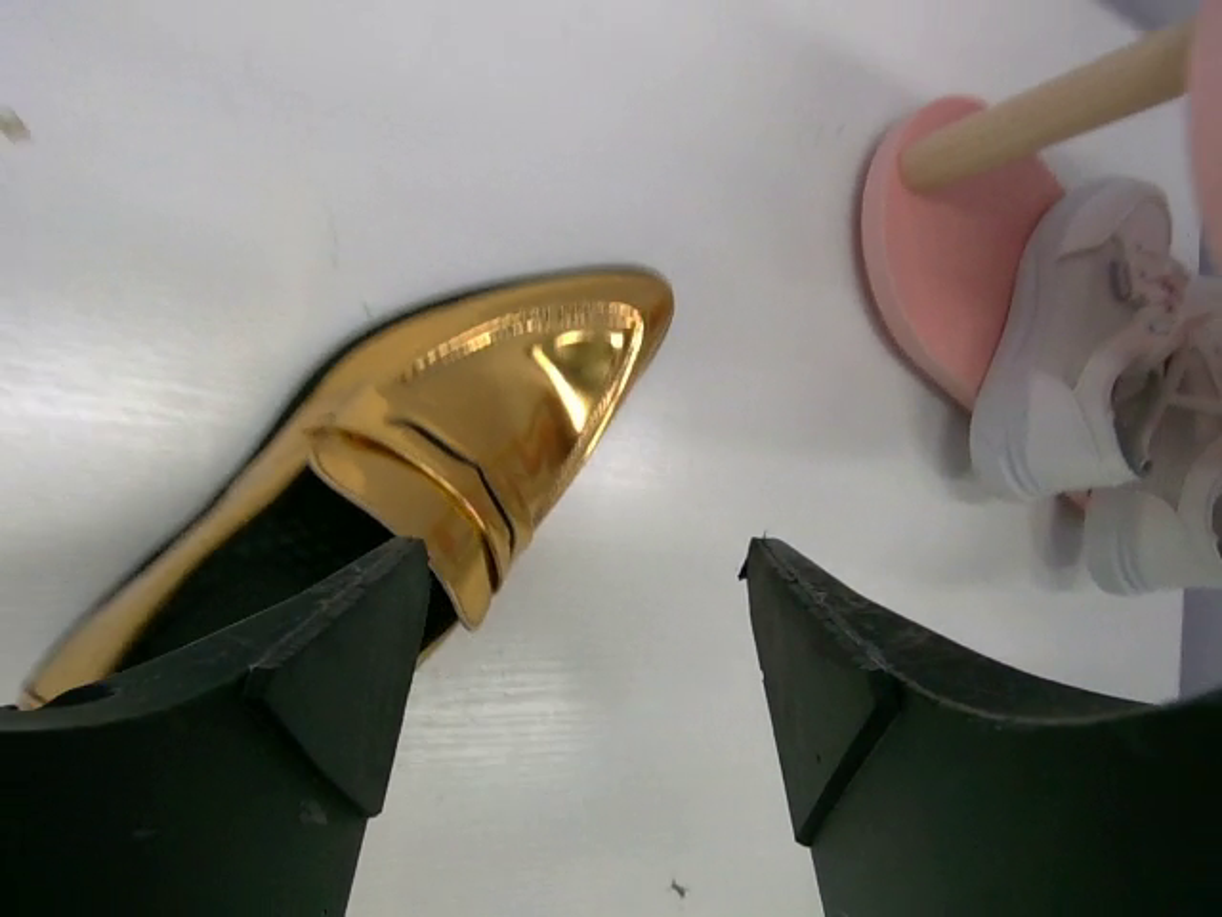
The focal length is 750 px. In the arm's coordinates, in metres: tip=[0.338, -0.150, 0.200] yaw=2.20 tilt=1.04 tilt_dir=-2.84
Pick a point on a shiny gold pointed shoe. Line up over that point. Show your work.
Shiny gold pointed shoe: pixel (447, 428)
Going straight down, the gripper lands at: (387, 535)
Error right in the picture ≈ 0.008 m
Error up in the picture ≈ 0.039 m
Picture right, in the arm's axes = (cos(yaw), sin(yaw)) = (cos(2.20), sin(2.20)) = (-0.589, 0.808)
Picture up, in the arm's axes = (-sin(yaw), cos(yaw)) = (-0.808, -0.589)
Move = error right × picture right + error up × picture up = 0.008 × (-0.589, 0.808) + 0.039 × (-0.808, -0.589) = (-0.036, -0.017) m
Target = tip + move = (0.338, -0.150) + (-0.036, -0.017) = (0.302, -0.167) m
Length of the move = √((-0.036)² + (-0.017)²) = 0.040 m
Already lined up (within 0.02 m)? 0.040 ≥ 0.02, so no
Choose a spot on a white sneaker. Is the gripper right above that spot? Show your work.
White sneaker: pixel (1096, 316)
Going straight down, the gripper lands at: (387, 535)
Error right in the picture ≈ 0.386 m
Error up in the picture ≈ 0.122 m
Picture right, in the arm's axes = (cos(yaw), sin(yaw)) = (cos(2.20), sin(2.20)) = (-0.589, 0.808)
Picture up, in the arm's axes = (-sin(yaw), cos(yaw)) = (-0.808, -0.589)
Move = error right × picture right + error up × picture up = 0.386 × (-0.589, 0.808) + 0.122 × (-0.808, -0.589) = (-0.326, 0.240) m
Target = tip + move = (0.338, -0.150) + (-0.326, 0.240) = (0.012, 0.090) m
Length of the move = √((-0.326)² + 0.240²) = 0.405 m
Lined up (within 0.02 m)? 0.405 ≥ 0.02, so no
